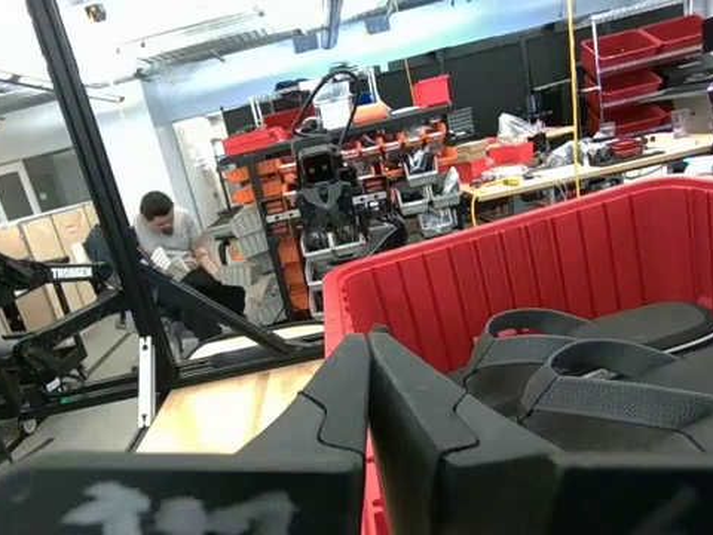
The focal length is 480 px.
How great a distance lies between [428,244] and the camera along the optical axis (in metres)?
0.599

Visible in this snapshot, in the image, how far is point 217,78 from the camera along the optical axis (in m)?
4.863

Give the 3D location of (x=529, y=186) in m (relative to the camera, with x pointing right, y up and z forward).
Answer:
(0.802, 0.378, 2.308)

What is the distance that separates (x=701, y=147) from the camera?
2.310 m

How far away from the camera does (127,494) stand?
0.033 meters

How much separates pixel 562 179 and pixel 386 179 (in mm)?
809

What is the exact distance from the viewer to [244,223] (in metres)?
2.785

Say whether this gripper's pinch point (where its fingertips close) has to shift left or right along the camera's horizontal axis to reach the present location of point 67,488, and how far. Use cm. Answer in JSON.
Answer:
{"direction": "left", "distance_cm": 2.2}

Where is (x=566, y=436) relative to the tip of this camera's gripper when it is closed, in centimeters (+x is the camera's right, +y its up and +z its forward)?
(15.5, -10.7, 25.9)

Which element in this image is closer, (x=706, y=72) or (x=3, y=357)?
(x=3, y=357)

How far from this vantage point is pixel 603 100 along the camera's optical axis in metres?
3.868

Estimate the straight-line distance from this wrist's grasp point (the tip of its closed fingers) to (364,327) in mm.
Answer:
485

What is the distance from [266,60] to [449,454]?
536.9 cm

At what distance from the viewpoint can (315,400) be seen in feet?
0.232

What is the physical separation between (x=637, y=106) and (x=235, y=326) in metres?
4.121

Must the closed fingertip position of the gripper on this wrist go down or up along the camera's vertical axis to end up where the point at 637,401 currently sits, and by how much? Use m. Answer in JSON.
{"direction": "down", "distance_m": 0.074}

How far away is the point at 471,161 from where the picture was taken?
2.588m

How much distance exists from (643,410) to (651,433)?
1.9cm

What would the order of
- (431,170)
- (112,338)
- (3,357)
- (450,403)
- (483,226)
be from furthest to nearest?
(112,338) > (431,170) > (3,357) > (483,226) > (450,403)

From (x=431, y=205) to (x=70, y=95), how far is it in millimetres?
1780

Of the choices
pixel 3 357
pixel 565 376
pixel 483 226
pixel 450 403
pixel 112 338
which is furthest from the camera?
pixel 112 338

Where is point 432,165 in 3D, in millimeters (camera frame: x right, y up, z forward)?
(355, 480, 2300)

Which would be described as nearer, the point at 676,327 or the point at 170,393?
the point at 676,327

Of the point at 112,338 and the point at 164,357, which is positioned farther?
the point at 112,338

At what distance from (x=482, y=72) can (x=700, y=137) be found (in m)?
2.004

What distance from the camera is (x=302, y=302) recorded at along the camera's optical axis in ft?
9.220

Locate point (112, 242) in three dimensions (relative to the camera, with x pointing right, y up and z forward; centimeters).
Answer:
(-40.2, 4.0, 75.1)
